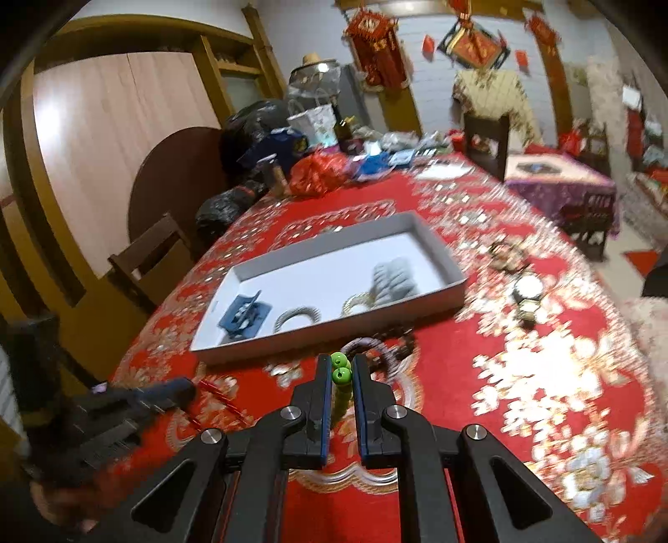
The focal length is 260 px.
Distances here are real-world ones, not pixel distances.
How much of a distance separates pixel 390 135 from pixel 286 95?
1.255 m

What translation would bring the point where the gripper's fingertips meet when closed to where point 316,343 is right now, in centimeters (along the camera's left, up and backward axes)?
(2.3, -1.3, -14.9)

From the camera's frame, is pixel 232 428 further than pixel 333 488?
Yes

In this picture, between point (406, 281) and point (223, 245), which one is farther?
point (223, 245)

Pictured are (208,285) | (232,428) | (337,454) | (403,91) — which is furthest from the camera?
(403,91)

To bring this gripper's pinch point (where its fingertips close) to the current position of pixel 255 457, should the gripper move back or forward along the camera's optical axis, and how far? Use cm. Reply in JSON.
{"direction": "back", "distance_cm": 7.4}

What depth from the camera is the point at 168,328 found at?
16.87 inches

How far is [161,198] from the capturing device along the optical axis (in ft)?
3.261

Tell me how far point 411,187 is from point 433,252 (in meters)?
0.352

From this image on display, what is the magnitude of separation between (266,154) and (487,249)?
0.894 meters

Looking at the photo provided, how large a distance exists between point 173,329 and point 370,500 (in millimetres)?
442

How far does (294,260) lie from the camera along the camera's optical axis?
44.4cm

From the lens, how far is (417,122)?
7.088ft

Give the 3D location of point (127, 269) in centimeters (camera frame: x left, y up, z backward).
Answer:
(75.7, 10.1, -70.6)

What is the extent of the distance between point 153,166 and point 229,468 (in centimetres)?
145.1

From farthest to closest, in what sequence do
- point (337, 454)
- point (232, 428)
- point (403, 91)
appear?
point (403, 91) > point (232, 428) > point (337, 454)

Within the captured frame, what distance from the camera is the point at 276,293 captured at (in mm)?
391

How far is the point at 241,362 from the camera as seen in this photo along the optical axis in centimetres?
29.5

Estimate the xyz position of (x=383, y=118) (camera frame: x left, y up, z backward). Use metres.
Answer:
(-0.497, 1.883, -2.213)

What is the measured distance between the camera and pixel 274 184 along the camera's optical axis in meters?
0.903

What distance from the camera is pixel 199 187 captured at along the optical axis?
3.900 feet

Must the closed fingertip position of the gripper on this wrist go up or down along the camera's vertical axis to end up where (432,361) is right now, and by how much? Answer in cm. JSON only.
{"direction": "down", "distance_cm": 2.1}

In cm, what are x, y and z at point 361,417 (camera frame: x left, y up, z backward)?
(-0.8, -3.9, -7.7)

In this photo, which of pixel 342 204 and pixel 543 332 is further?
pixel 342 204

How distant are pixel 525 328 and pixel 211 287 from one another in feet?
1.779

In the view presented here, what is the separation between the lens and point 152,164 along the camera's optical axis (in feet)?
3.075

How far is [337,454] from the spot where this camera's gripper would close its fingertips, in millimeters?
100
